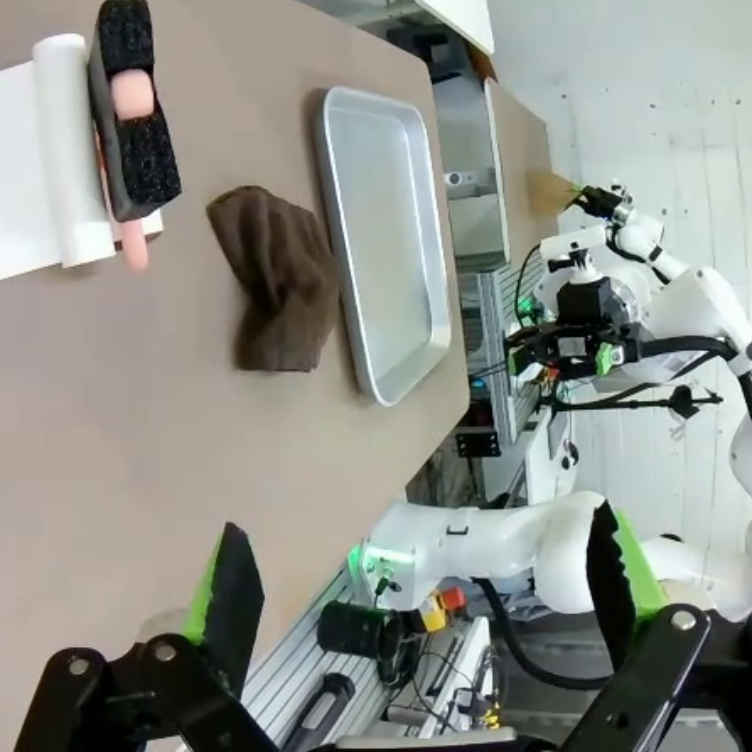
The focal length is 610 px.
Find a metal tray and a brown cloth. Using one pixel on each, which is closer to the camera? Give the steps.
Metal tray: at (381, 204), depth: about 76.2 cm
Brown cloth: at (277, 247), depth: about 51.4 cm
Depths: 51.4 < 76.2
Closer to the camera: brown cloth
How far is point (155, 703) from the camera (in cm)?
8.7
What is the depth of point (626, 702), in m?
0.08
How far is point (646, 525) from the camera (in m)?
4.11
